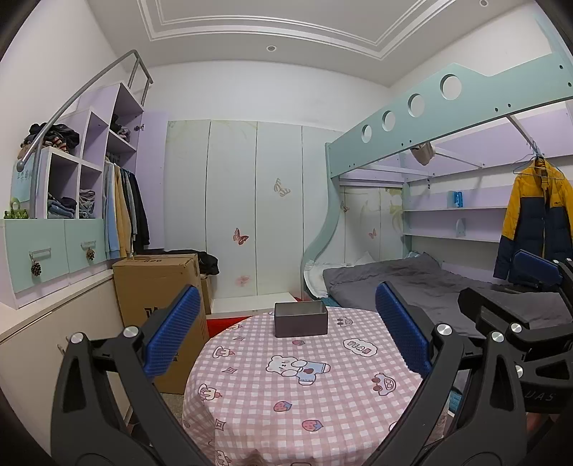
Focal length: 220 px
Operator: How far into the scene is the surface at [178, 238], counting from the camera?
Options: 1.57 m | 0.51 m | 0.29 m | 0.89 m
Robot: 1.57 m
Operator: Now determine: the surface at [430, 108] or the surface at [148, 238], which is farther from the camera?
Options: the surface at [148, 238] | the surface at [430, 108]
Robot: the surface at [148, 238]
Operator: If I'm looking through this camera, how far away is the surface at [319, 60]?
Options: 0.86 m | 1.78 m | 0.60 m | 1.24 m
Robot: 1.78 m
